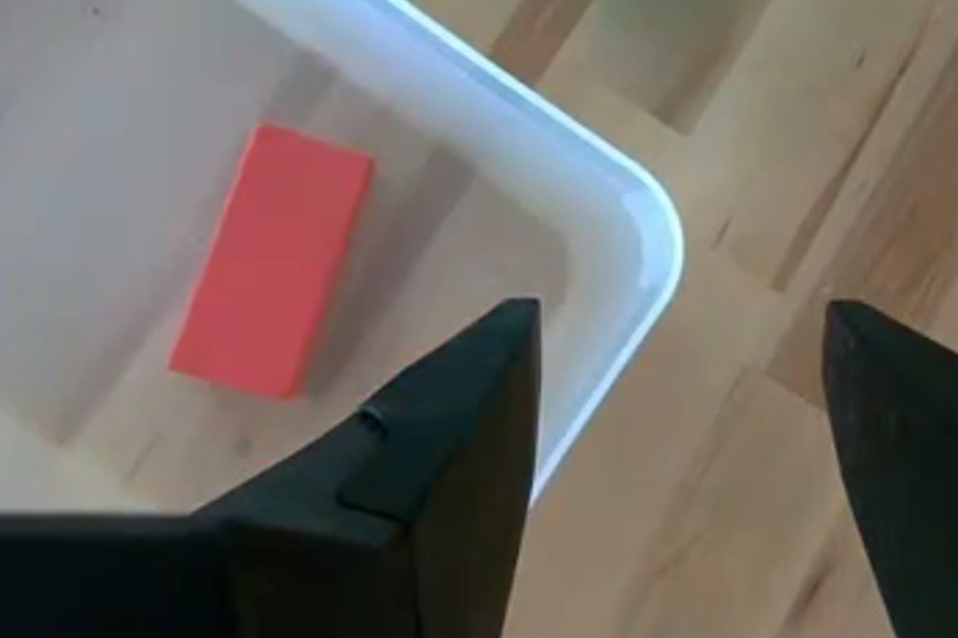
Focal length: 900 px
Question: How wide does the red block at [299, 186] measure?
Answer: I'd estimate 2.8 centimeters.

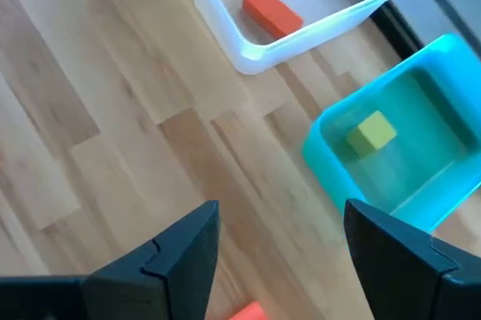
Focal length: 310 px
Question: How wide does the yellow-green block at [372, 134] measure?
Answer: I'd estimate 2.9 centimeters.

